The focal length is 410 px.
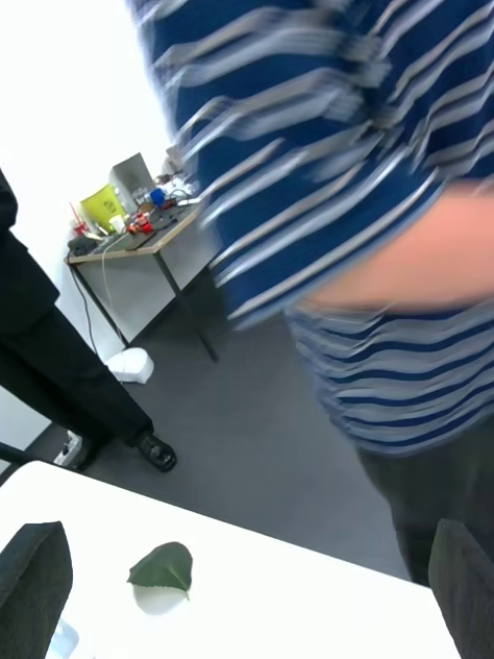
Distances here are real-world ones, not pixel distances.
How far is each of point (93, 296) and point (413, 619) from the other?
2307mm

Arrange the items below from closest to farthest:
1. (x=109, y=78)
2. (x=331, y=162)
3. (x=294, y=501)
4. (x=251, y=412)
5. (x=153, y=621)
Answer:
(x=331, y=162) → (x=153, y=621) → (x=294, y=501) → (x=251, y=412) → (x=109, y=78)

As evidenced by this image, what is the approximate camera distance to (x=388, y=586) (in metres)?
0.437

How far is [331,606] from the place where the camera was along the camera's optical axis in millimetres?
442

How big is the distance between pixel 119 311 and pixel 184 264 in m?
0.617

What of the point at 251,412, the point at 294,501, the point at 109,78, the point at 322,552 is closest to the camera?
the point at 322,552

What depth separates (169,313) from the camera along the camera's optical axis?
2.851 m

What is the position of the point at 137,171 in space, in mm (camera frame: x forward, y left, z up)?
(2375, 641, 922)

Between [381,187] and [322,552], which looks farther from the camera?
[322,552]

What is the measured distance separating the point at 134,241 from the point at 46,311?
2.310 feet

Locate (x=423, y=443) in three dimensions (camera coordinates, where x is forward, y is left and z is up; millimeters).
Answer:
(468, -202, -130)

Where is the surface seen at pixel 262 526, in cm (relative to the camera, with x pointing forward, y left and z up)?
(134.1, -5.0, -64.8)

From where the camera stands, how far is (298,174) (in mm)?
236

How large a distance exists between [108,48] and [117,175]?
73.4 centimetres

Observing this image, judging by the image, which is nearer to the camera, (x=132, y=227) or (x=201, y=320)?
(x=132, y=227)

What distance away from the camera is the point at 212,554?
541mm

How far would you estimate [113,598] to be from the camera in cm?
54.5

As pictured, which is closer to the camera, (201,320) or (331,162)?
(331,162)

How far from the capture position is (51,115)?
209.9 cm

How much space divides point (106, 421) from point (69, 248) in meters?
1.116

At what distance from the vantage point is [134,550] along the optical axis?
1.943ft

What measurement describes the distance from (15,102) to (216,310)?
4.938 ft

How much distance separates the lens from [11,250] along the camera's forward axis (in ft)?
4.074
